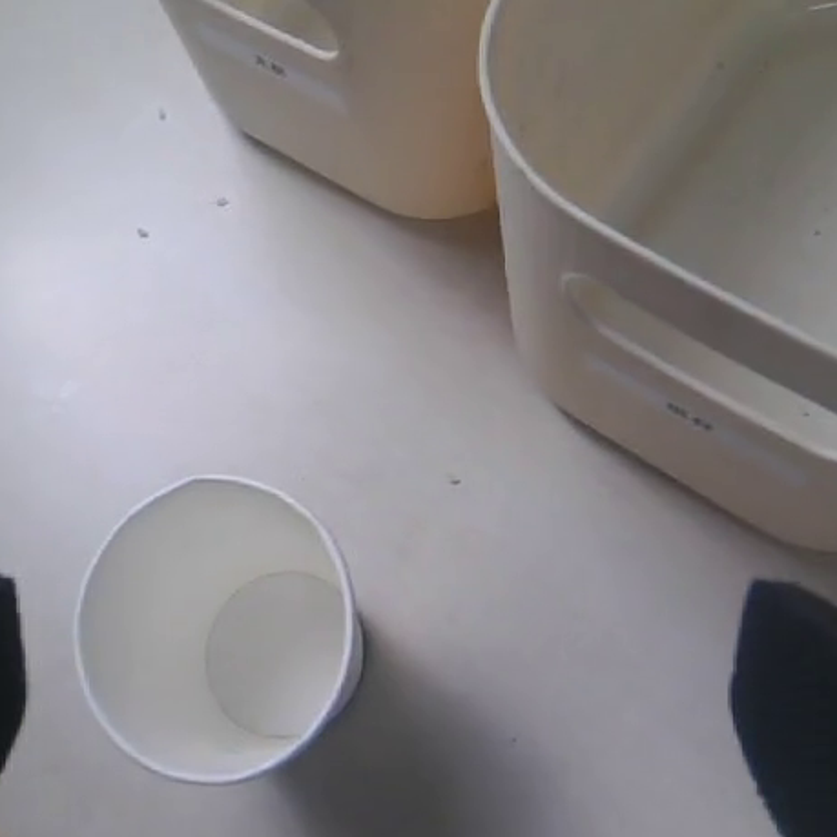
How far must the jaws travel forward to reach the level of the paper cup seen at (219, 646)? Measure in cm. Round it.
Roughly 16 centimeters.
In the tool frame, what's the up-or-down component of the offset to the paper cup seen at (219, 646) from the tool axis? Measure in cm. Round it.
Estimate: 11 centimeters down.
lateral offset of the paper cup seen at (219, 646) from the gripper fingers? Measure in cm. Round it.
Probably 6 centimeters to the left.
